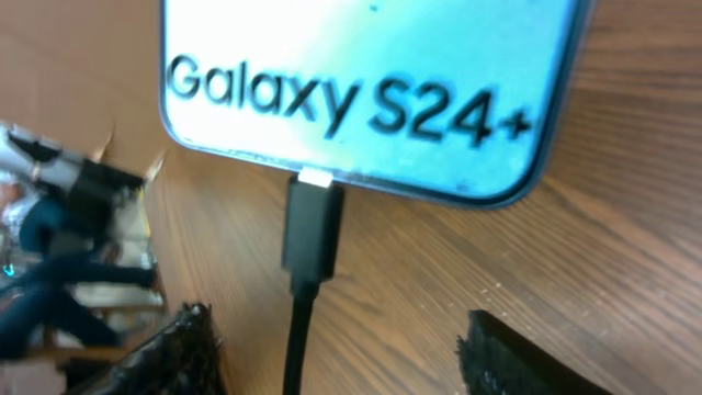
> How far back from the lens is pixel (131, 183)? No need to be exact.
317 cm.
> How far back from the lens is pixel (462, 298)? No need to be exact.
26 cm.
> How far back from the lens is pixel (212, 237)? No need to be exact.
53 cm.
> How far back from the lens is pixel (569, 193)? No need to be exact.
24 cm.
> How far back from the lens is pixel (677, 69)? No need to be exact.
23 cm.
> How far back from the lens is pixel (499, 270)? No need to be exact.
25 cm.
